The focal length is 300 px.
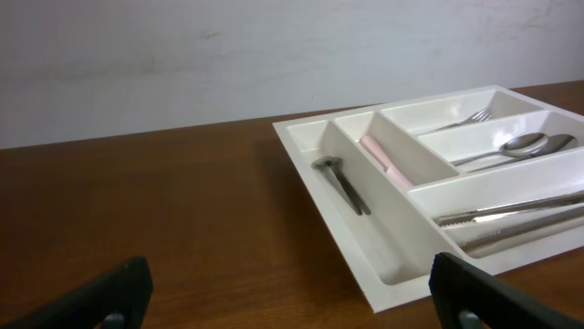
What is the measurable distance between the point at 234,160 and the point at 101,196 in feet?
0.64

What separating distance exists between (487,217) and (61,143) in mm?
738

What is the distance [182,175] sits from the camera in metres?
0.45

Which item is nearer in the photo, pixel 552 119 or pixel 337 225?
pixel 337 225

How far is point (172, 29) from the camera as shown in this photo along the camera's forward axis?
523 mm

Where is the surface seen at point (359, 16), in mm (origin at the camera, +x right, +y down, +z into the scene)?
(127, -282, 561)

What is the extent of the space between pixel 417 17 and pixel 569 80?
43.9 cm

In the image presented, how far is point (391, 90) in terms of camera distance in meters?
0.65

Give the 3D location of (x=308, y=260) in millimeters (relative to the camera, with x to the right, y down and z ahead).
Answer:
(16, 98, 303)

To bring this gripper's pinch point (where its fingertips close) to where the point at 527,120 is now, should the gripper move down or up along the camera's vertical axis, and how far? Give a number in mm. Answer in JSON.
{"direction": "up", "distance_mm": 102}

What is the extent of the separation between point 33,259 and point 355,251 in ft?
1.16

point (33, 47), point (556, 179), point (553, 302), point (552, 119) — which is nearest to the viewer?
point (553, 302)

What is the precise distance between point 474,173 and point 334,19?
38.5 centimetres

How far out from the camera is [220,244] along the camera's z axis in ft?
1.08

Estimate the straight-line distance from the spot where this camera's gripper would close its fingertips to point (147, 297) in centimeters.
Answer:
4.6

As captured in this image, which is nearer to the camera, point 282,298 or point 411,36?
point 282,298

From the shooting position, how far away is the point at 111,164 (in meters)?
0.50

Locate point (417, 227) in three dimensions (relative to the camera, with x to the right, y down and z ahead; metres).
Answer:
(0.122, 0.061, 0.290)

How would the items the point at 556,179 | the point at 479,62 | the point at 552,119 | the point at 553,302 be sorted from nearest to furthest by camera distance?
the point at 553,302
the point at 556,179
the point at 552,119
the point at 479,62

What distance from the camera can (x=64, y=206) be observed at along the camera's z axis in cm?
40.7

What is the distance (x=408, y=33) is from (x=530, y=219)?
0.42 metres

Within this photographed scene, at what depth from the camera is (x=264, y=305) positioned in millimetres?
264

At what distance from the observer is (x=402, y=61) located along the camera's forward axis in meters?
0.62

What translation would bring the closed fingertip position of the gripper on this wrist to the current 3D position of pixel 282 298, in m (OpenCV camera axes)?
(-0.009, 0.087, 0.174)

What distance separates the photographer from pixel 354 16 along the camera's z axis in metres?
0.56

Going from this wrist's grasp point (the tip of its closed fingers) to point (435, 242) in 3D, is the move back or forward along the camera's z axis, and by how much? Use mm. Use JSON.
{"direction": "forward", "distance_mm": 172}

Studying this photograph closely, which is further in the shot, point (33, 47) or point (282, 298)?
point (33, 47)
